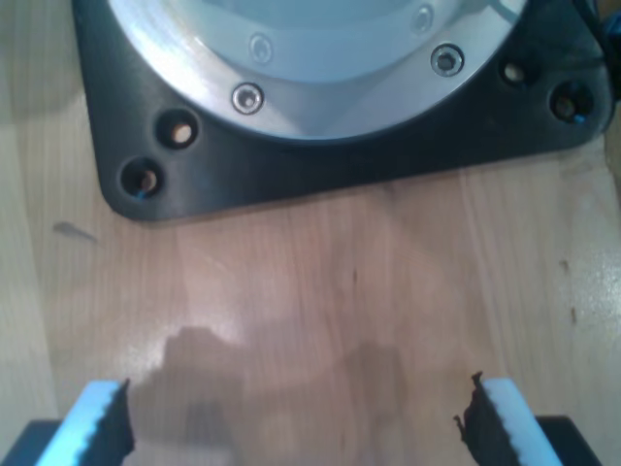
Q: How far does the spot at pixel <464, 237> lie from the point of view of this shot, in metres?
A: 0.174 m
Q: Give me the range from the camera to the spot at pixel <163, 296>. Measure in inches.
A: 6.9 in
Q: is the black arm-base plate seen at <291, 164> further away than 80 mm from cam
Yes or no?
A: Yes
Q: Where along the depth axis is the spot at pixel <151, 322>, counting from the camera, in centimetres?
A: 17.4 cm
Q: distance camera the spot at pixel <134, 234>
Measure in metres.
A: 0.175 m
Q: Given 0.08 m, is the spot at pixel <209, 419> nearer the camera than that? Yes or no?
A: No
